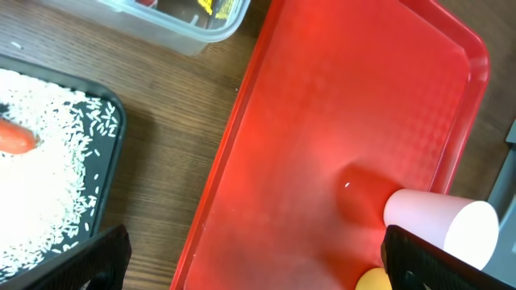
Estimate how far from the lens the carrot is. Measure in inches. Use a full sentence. From the viewpoint of this photo, the carrot is 7.0 in away.
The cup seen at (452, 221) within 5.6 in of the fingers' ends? no
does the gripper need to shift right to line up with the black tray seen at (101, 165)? no
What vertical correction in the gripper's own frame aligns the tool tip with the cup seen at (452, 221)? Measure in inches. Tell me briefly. It's 3.7 in down.
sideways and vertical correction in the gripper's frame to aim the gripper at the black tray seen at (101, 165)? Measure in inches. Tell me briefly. Move the gripper 5.0 in left and 1.4 in down.
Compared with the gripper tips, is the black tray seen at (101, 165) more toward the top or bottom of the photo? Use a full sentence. The black tray seen at (101, 165) is closer to the top edge than the gripper tips.
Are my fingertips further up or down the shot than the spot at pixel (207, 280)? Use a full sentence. The fingertips are further up in the shot.
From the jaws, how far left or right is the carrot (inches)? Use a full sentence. Compared with the fingertips, the carrot sits off to the side by 6.5 in left.
